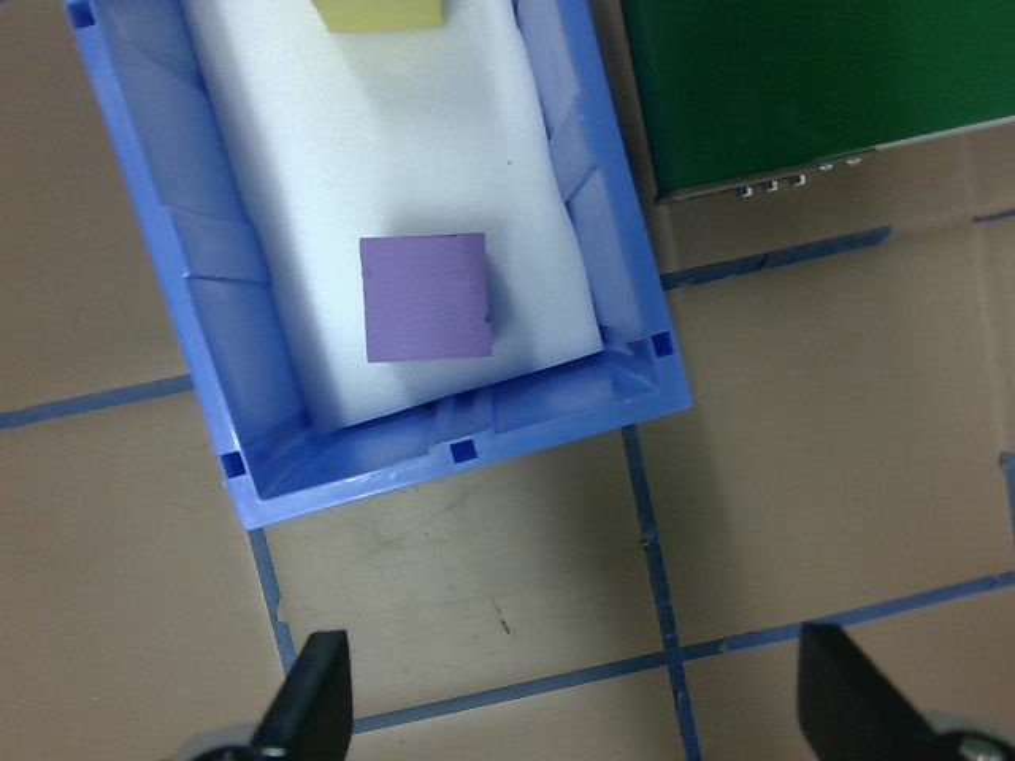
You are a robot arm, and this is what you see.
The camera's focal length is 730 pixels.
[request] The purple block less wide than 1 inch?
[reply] No
